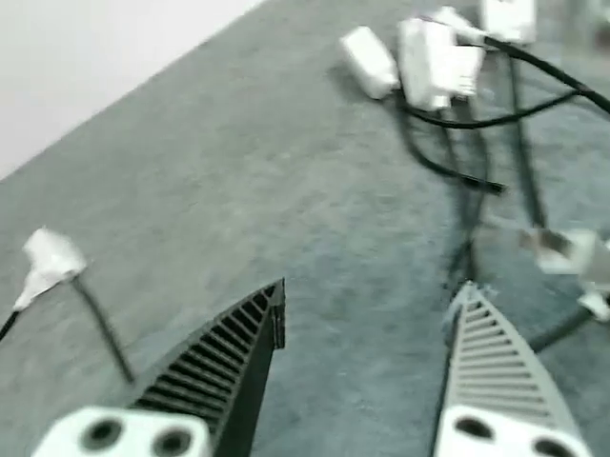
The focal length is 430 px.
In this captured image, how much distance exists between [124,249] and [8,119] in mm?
228

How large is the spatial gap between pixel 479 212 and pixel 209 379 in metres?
0.189

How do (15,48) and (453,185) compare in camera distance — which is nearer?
(453,185)

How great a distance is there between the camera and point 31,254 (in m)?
0.336

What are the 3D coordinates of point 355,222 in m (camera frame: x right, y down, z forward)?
(0.031, -0.004, 0.263)

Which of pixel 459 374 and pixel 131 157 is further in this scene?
pixel 131 157

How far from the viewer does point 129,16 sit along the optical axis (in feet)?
1.334

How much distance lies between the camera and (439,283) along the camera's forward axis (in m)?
0.225

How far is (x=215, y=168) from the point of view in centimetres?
33.7

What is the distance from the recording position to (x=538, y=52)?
26.7cm

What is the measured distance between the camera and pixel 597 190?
0.216 m

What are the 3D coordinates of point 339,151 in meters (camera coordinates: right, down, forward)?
(0.024, -0.053, 0.295)

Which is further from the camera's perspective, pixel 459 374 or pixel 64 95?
pixel 64 95

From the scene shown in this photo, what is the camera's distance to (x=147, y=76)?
0.453m

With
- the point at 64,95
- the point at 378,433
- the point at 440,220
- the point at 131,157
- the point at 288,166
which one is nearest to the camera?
the point at 378,433

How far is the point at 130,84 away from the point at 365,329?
372mm

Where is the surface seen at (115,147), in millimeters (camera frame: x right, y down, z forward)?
(-178, -78, 409)

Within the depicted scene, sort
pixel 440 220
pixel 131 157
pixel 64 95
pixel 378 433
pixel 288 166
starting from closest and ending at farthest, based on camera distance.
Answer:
pixel 378 433, pixel 440 220, pixel 288 166, pixel 131 157, pixel 64 95

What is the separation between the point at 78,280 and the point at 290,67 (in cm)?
24.2

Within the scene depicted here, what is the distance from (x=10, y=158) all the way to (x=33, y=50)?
132 millimetres

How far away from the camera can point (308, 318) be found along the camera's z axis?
0.806 ft

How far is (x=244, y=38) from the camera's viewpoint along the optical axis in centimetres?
40.7

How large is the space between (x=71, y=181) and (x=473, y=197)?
0.361m
